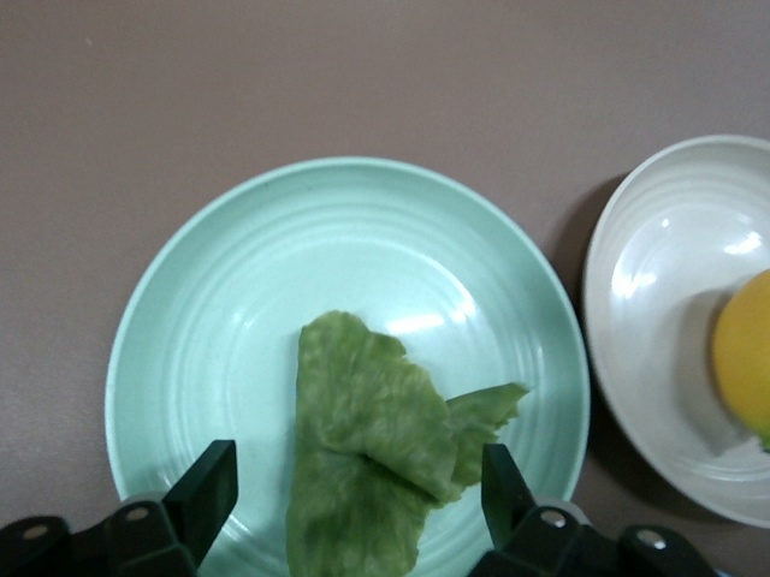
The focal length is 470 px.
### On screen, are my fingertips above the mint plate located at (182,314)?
No.

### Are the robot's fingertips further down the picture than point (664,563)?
No.

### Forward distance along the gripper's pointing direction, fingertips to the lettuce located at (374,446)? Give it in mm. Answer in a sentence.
Along the tool axis, the lettuce located at (374,446) sits beyond the tool tip by 34 mm.

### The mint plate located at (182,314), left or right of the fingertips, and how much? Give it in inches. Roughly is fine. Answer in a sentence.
The horizontal offset in the image from the tool tip to the mint plate located at (182,314) is 3 in left.

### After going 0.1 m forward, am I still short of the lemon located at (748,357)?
no

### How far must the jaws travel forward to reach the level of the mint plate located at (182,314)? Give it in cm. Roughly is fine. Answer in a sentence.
To be level with the mint plate located at (182,314), the gripper must still advance 4 cm.

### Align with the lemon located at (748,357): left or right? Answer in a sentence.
Relative to my fingers, the lemon located at (748,357) is on my right.

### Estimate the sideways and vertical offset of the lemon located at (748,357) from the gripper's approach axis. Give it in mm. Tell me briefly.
Move the gripper 174 mm right and 29 mm up.

